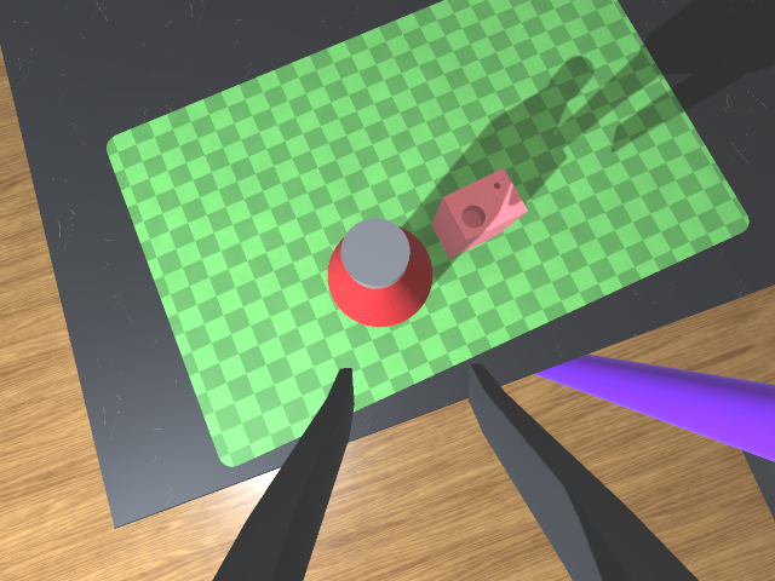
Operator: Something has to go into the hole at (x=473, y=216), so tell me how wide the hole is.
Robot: ~0.021 m
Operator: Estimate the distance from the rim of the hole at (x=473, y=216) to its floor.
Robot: ~0.012 m
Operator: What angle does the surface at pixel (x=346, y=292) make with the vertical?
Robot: ~28°
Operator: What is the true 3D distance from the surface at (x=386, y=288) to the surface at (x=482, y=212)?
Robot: ~0.157 m
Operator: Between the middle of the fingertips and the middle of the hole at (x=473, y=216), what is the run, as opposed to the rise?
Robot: ~0.137 m
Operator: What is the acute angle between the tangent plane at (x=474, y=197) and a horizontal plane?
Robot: ~0°
